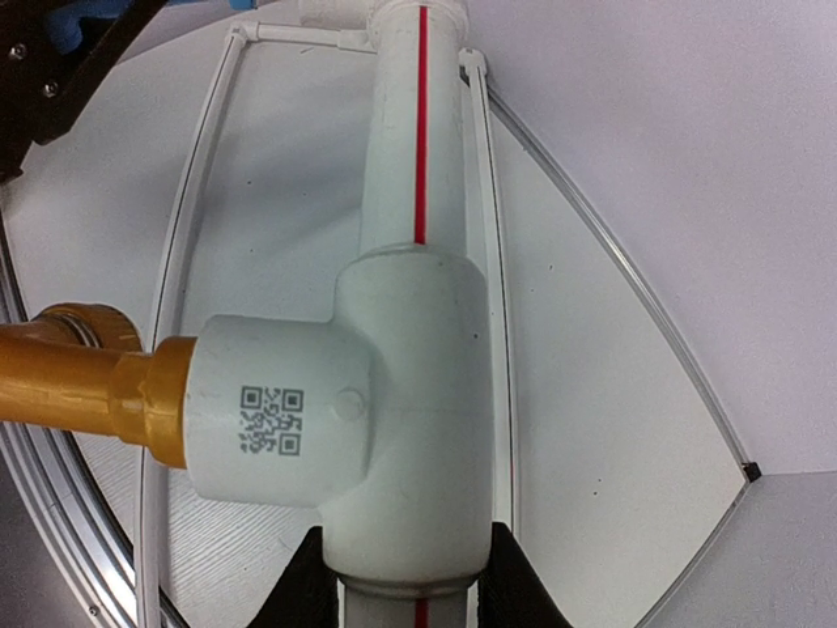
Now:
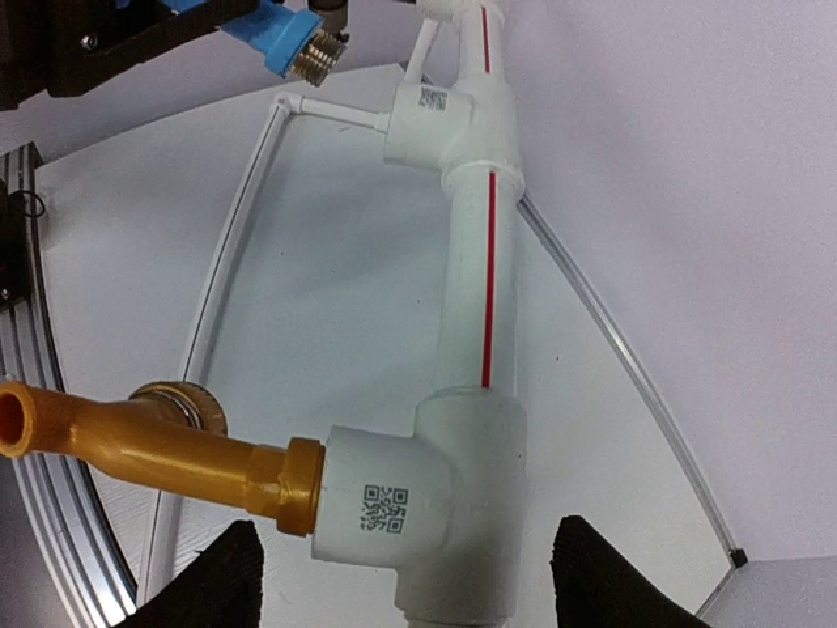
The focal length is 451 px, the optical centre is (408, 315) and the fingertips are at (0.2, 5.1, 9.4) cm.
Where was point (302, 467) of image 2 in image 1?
[169, 372]
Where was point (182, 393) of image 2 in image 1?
[81, 312]
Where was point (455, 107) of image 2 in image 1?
out of view
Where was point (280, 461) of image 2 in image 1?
[145, 367]
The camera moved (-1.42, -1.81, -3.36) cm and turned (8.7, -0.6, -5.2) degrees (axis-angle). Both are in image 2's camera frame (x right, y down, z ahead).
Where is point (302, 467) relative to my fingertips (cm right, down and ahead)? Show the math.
Same point in image 1: (169, 372)
Lens distortion: too large to triangulate
Depth by eye ≈ 10.4 cm
Right of the camera ≈ -2.6 cm
Down from the camera ≈ 3.7 cm
From the fingertips = (right, down, depth) - fingertips = (-2.6, 3.7, 10.4) - (0.2, 5.1, 9.4) = (-2.8, -1.4, 1.0) cm
Is that point where the fingertips would close? no
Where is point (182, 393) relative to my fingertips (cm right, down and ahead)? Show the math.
Same point in image 1: (81, 312)
Lens distortion: too large to triangulate
Depth by eye ≈ 14.4 cm
Right of the camera ≈ -8.0 cm
Down from the camera ≈ 2.7 cm
From the fingertips = (right, down, depth) - fingertips = (-8.0, 2.7, 14.4) - (0.2, 5.1, 9.4) = (-8.2, -2.4, 5.0) cm
Is that point where the fingertips would close? no
